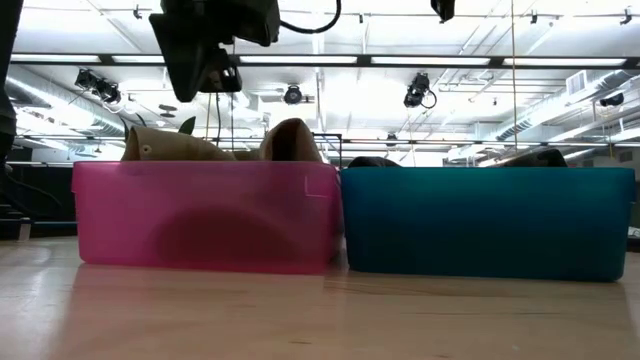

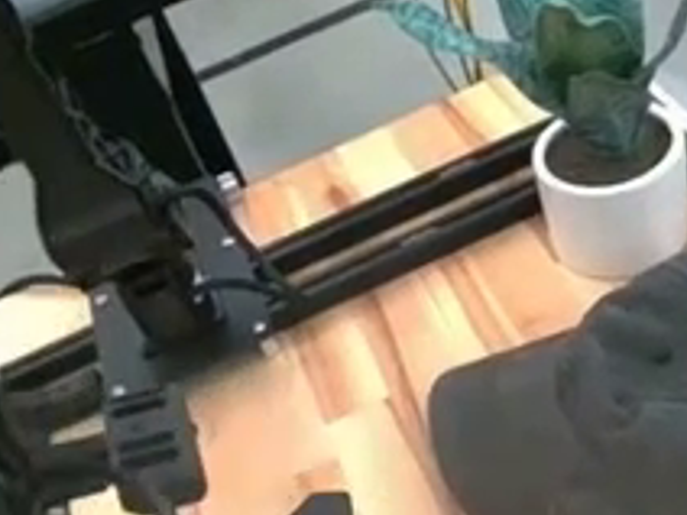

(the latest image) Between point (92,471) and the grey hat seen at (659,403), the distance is 30 centimetres.
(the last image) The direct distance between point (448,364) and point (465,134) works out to 24 centimetres.
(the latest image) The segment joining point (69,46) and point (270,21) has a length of 207 centimetres.
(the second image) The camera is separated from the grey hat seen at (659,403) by 55 centimetres.
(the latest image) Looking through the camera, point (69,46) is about 100 centimetres away.
